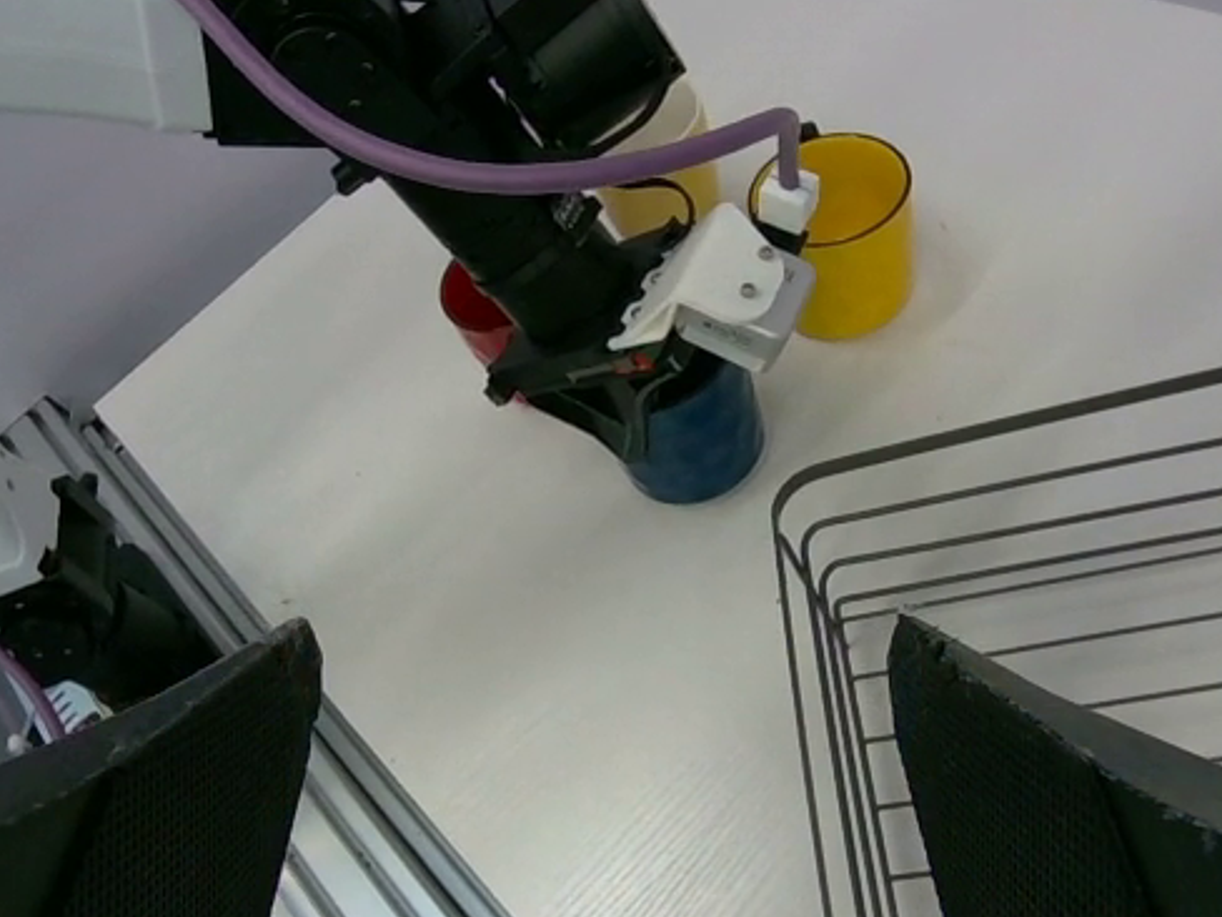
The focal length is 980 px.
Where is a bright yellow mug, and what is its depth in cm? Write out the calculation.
Pixel: (857, 246)
Endpoints: (854, 337), (859, 137)
Size in pixels = sqrt((859 - 854)**2 + (337 - 137)**2) = 200 px
Real size ~ 11.2 cm
Distance = focal length * real size / size in pixels = 980 * 11.2 / 200 = 54.9 cm
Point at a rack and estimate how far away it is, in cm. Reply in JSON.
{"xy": [1180, 552], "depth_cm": 46.1}
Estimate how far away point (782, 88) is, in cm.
72.0
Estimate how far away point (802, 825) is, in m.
0.45
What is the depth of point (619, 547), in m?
0.56
